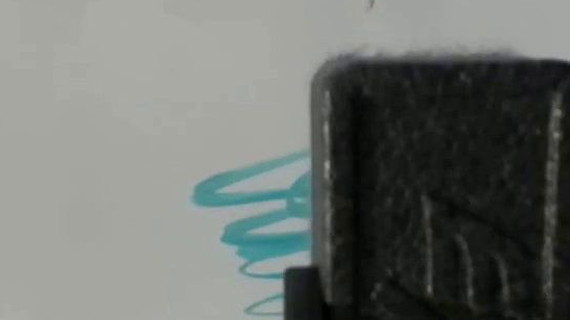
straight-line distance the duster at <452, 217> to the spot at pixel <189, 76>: 163 mm
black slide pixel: can't see any black slide
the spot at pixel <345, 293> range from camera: 141 mm
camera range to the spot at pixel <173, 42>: 284 mm
